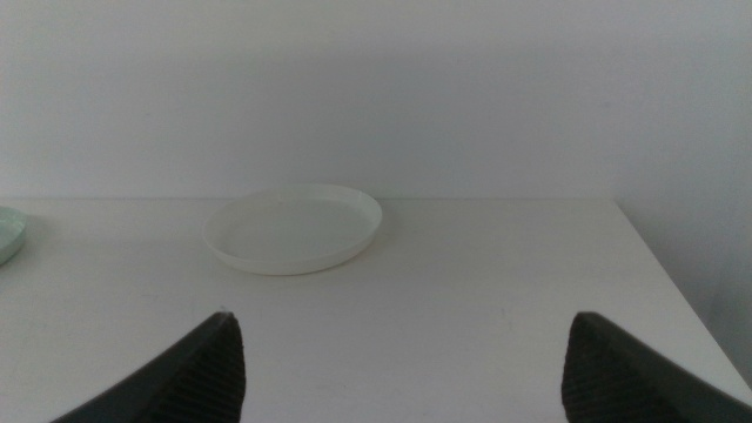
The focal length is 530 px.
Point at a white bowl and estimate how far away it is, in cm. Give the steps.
Position in the image: (294, 229)
Endpoints: (203, 229), (376, 229)
Size in pixels = 376 - 203 = 173 px
True size: about 18.2 cm
Distance = focal length * true size / size in pixels = 530 * 18.2 / 173 = 55.8 cm
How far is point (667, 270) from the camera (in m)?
0.657
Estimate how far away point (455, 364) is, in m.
0.379
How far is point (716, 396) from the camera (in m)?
0.082
